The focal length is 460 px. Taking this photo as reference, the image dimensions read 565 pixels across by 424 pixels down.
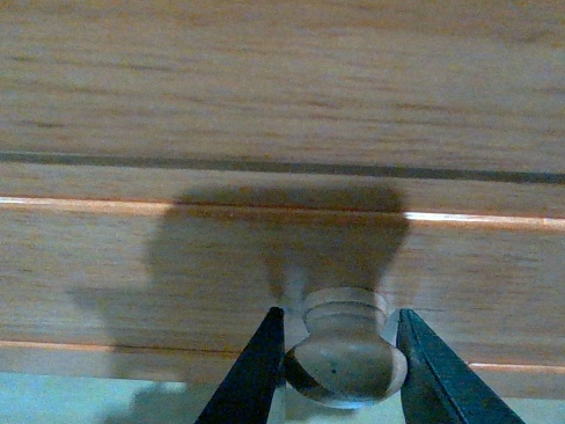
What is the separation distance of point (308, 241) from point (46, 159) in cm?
4.3

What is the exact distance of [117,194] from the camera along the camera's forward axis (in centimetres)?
7.5

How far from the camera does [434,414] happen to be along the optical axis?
2.92 inches

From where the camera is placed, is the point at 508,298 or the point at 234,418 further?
the point at 508,298

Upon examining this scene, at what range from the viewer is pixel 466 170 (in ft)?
0.216

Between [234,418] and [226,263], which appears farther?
[226,263]

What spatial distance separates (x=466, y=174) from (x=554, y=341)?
7.4 centimetres

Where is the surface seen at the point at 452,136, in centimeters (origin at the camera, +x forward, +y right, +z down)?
(6.1, 2.2, -1.0)

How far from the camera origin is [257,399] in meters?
0.070

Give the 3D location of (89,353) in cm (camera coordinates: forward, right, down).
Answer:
(13.9, -5.8, 4.3)

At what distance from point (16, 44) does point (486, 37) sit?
5.5 centimetres

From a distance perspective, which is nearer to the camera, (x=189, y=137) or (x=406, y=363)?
(x=189, y=137)

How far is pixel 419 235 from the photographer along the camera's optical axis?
0.256 ft

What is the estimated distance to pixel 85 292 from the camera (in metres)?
0.102

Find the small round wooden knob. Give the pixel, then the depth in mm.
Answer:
(342, 351), 82 mm

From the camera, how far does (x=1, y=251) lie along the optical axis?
9.0 cm

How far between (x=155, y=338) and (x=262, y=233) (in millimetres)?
64

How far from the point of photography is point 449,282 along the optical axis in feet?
0.294
